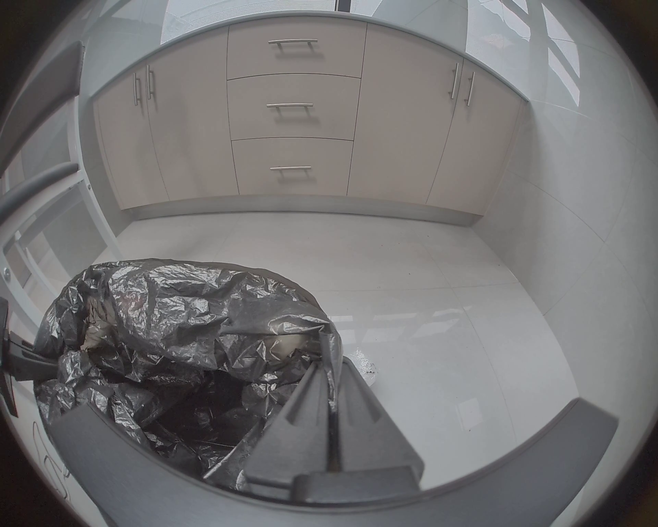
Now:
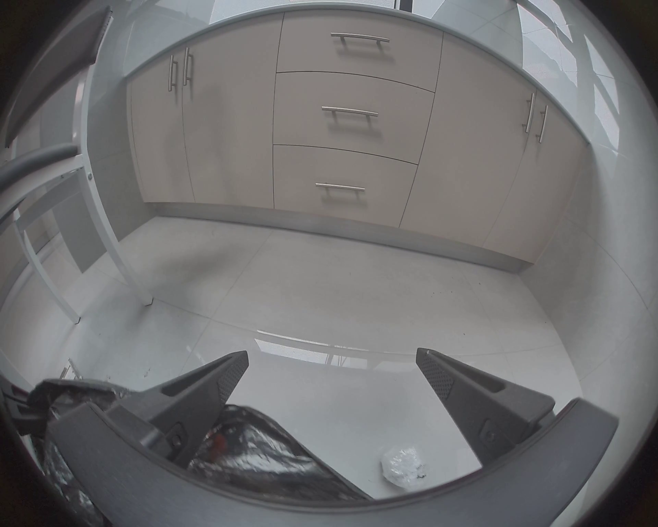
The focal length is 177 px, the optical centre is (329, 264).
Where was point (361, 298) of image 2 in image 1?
[318, 254]
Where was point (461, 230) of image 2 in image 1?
[403, 191]
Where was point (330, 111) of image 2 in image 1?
[274, 107]
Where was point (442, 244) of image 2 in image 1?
[390, 206]
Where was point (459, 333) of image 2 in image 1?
[405, 273]
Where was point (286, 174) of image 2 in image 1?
[245, 164]
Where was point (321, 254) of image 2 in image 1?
[284, 227]
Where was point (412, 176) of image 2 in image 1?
[350, 150]
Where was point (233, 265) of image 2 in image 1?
[211, 246]
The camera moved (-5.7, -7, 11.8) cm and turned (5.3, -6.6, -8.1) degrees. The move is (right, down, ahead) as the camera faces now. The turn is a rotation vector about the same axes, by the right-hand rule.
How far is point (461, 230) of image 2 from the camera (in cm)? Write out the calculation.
Match in image 1: (403, 191)
Lens distortion: too large to triangulate
Estimated depth ≈ 55.9 cm
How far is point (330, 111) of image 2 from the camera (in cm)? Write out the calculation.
Match in image 1: (274, 107)
Lens distortion: too large to triangulate
Estimated depth ≈ 40.1 cm
